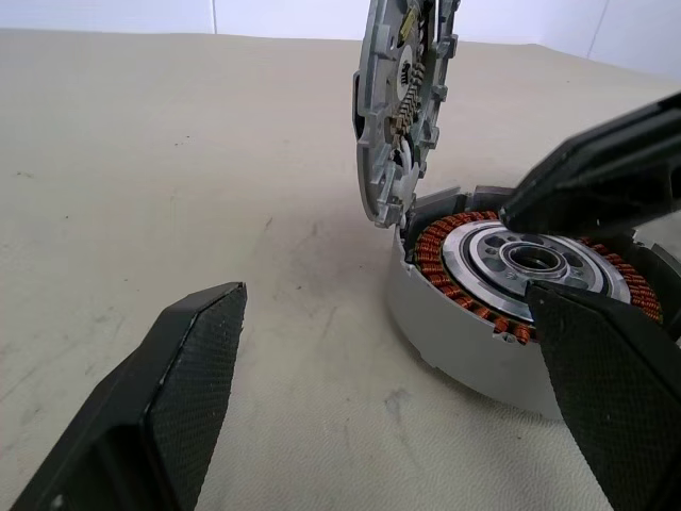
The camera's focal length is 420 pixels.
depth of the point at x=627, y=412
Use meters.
0.067 meters
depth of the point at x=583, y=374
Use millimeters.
78 millimeters
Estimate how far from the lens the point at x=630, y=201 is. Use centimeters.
10.9 centimeters
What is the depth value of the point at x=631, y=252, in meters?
0.143 meters
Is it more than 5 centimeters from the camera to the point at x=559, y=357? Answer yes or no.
yes
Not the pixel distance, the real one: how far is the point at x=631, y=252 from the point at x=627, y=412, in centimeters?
9.7 centimeters
